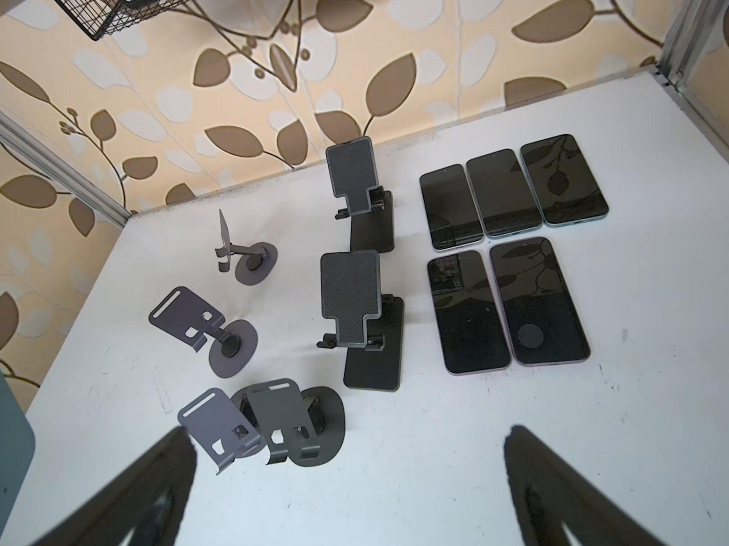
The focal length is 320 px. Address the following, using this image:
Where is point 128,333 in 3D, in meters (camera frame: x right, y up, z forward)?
(-0.446, -0.106, 0.576)

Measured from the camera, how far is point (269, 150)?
662 millimetres

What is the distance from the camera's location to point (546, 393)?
336 mm

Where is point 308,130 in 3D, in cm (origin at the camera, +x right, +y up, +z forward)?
(-11.3, 27.0, 62.4)

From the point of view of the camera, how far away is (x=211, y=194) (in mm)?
756

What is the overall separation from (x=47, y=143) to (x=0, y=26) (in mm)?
234

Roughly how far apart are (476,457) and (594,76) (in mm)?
593

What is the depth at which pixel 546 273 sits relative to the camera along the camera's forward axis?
386 millimetres

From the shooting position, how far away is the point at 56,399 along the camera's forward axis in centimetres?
55.0

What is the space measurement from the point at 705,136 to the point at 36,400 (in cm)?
112.3

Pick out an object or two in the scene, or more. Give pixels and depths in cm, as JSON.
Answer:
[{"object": "round stands", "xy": [201, 317], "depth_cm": 43.5}]

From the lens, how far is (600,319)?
0.353 metres

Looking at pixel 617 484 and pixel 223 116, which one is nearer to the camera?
pixel 617 484

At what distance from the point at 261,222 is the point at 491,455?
1.673 ft

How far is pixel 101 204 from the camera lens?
0.772m

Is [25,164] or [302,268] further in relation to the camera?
[25,164]

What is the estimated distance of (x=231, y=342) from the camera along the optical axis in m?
0.483

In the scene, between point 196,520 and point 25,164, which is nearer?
point 196,520
